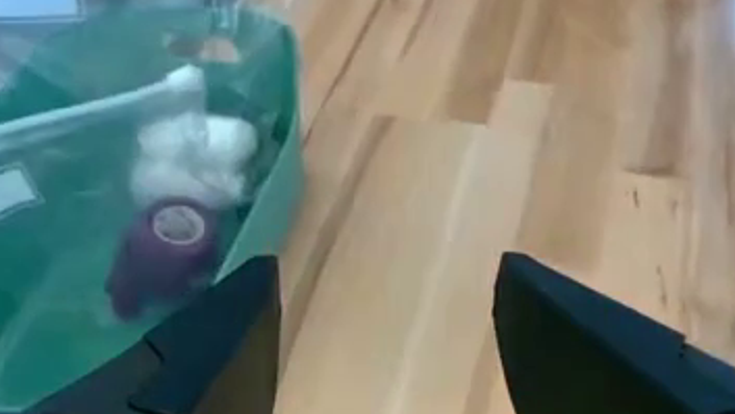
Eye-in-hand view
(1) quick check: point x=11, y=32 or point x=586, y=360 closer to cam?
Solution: Point x=586, y=360.
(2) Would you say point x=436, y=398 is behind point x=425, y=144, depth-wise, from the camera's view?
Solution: No.
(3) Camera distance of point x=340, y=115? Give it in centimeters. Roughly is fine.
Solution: Approx. 53cm.
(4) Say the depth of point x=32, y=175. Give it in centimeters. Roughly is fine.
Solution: Approx. 37cm.
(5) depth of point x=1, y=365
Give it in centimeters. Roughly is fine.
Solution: Approx. 41cm.
